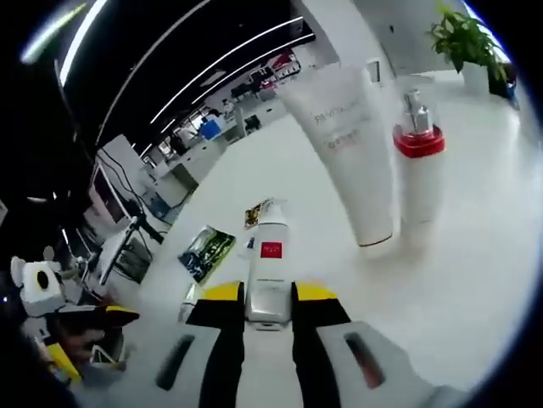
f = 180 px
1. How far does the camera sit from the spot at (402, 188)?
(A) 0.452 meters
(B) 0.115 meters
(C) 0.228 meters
(B)
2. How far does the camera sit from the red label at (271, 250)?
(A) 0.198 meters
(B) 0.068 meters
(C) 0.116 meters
(C)
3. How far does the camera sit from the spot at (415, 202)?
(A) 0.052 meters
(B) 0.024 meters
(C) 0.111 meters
(C)
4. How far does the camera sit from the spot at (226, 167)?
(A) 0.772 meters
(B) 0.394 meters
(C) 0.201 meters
(A)
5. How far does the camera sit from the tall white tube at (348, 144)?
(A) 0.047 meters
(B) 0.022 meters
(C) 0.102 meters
(C)
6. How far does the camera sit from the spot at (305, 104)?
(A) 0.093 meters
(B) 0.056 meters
(A)
